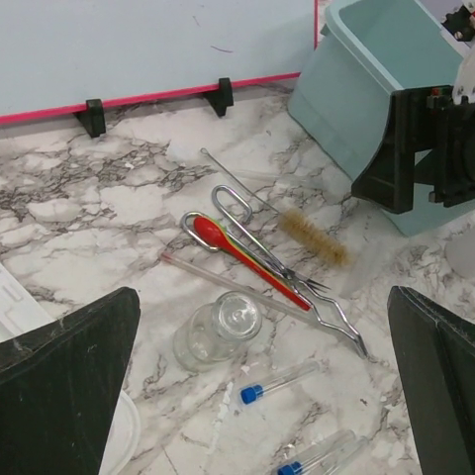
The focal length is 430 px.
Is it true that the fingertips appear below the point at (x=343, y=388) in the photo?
no
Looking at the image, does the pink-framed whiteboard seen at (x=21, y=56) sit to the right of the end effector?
no
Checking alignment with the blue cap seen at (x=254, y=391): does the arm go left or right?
left
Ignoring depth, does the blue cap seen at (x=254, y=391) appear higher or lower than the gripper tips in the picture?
lower
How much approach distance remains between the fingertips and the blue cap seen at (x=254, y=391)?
5.7 cm
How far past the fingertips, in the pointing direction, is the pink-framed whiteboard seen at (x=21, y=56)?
25.7 cm
